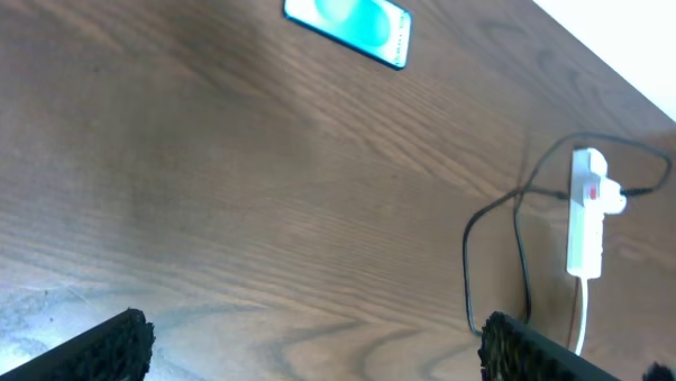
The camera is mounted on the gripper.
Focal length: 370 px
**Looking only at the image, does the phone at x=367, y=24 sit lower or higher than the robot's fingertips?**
Higher

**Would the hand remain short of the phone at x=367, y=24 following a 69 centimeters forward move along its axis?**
No

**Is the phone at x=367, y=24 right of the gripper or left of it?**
Right

